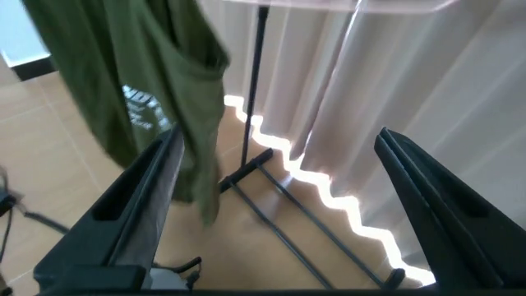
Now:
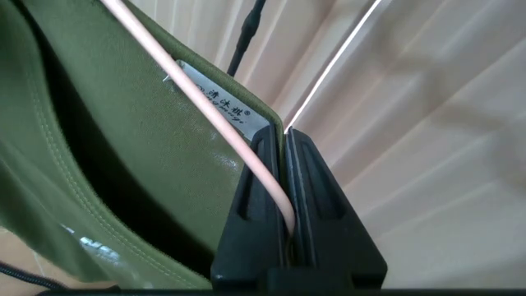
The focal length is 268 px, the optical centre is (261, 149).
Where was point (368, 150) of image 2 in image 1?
[416, 93]
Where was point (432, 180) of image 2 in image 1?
[496, 106]
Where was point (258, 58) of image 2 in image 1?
[286, 32]
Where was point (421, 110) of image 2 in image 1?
[464, 31]
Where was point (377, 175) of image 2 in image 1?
[431, 118]
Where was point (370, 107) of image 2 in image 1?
[407, 45]
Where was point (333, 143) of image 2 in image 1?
[377, 95]
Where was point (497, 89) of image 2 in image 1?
out of view
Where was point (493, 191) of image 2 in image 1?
out of view
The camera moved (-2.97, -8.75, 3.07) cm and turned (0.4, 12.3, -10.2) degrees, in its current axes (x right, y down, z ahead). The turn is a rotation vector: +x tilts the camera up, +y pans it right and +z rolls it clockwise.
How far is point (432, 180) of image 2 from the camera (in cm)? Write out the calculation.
Same point in image 1: (496, 106)
Lens distortion: small
Corrected for the turn = (496, 106) rotated by (-0.4, -12.3, 10.2) degrees = (412, 145)
Parallax in y = 145 − 180 = -35 px
Pixels from centre = 145 − 149 = -4 px
Depth = (focal length × move down − pixels from centre × move ahead) ÷ parallax = (268 × (-8.75) − (-4) × 3.07) ÷ (-35) = (-2345 − (-12.28)) ÷ (-35) = -2332.72 ÷ (-35) = 66.6 cm
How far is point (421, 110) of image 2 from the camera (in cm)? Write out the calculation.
Same point in image 1: (464, 31)
Lens distortion: small
Corrected for the turn = (464, 31) rotated by (-0.4, -12.3, 10.2) degrees = (399, 76)
Parallax in y = 76 − 110 = -34 px
Pixels from centre = 76 − 149 = -73 px
Depth = (focal length × move down − pixels from centre × move ahead) ÷ parallax = (268 × (-8.75) − (-73) × 3.07) ÷ (-34) = (-2345 − (-224.11)) ÷ (-34) = -2120.89 ÷ (-34) = 62.4 cm
